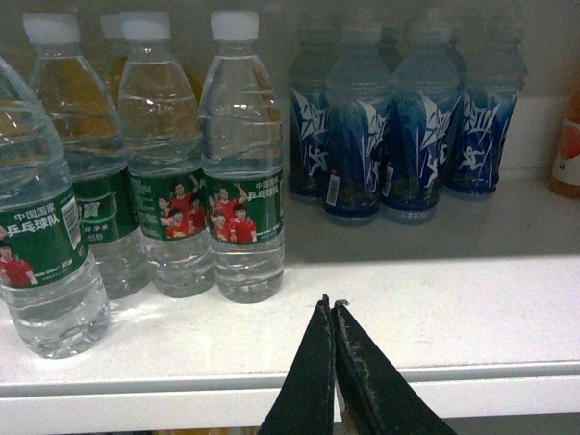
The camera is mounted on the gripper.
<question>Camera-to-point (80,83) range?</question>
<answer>About 27.0cm.</answer>
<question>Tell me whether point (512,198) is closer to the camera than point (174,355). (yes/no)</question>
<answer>No.</answer>
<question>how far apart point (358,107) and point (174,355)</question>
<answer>About 28.9cm.</answer>
